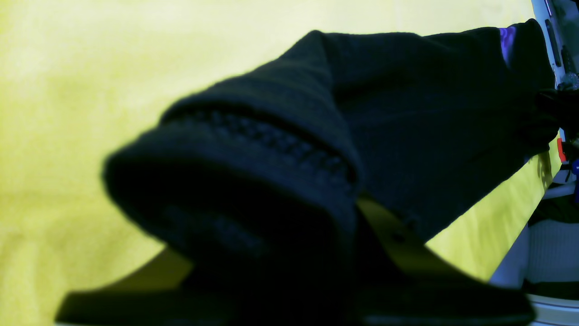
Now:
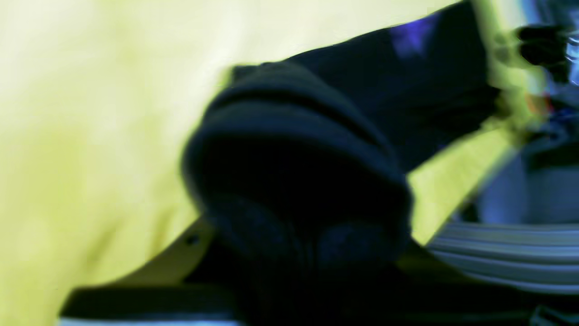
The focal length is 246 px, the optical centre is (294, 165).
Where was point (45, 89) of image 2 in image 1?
out of view
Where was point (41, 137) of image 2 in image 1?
out of view
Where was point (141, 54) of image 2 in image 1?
out of view
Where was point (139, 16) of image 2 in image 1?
out of view
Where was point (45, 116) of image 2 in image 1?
out of view
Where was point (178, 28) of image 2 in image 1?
out of view
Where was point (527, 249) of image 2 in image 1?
out of view
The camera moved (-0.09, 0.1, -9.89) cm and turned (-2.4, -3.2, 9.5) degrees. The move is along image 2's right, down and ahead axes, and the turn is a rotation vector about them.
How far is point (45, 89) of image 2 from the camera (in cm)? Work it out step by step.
Same point in image 1: out of view, so can't triangulate
Depth ≈ 14.6 cm
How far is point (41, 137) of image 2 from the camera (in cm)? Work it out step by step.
Same point in image 1: out of view, so can't triangulate
Depth ≈ 14.4 cm
